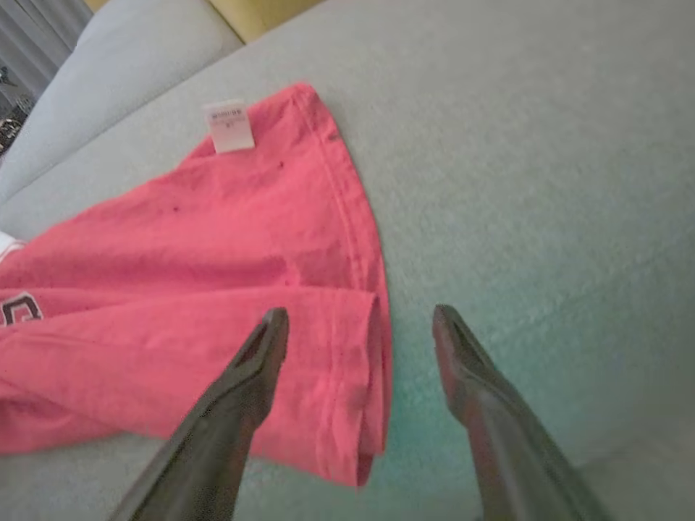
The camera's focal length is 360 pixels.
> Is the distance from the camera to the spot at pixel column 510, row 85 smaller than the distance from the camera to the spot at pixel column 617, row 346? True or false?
False.
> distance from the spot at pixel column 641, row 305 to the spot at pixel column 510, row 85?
140 millimeters.
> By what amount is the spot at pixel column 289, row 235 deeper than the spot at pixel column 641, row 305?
46 millimeters.
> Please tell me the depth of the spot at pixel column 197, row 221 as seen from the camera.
217 millimeters.
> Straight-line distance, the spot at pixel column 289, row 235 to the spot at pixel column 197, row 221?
66 millimeters.
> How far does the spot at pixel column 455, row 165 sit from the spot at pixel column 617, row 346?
114 millimeters.
